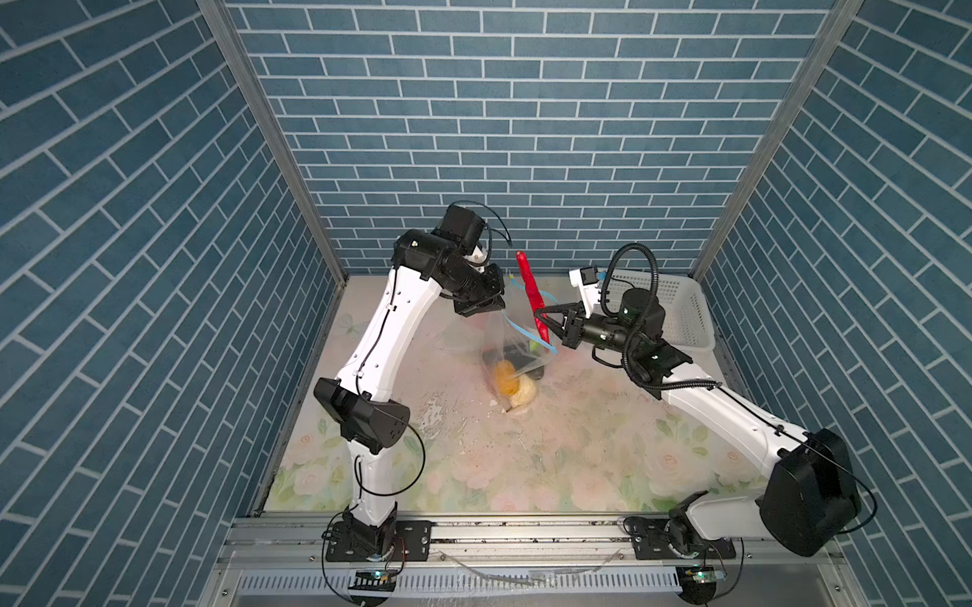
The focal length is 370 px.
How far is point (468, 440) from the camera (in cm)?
89.0
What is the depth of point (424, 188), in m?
1.017
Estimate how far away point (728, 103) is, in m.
0.856
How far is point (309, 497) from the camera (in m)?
0.812
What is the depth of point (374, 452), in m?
0.532
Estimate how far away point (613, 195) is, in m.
1.034
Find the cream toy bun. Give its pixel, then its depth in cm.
(526, 391), 90.2 cm
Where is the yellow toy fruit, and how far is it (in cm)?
(505, 380), 86.2 cm
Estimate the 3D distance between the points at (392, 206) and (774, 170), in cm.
99.9
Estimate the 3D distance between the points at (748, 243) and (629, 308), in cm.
65.7
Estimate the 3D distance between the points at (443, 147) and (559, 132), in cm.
28.8
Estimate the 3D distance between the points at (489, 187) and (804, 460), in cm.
86.6
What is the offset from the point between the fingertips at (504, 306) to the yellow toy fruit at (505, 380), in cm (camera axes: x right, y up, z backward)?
0.3, -17.0, -10.7
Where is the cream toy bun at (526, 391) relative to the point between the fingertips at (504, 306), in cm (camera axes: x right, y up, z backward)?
5.2, -20.5, -14.7
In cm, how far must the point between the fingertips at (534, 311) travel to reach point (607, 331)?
14.5
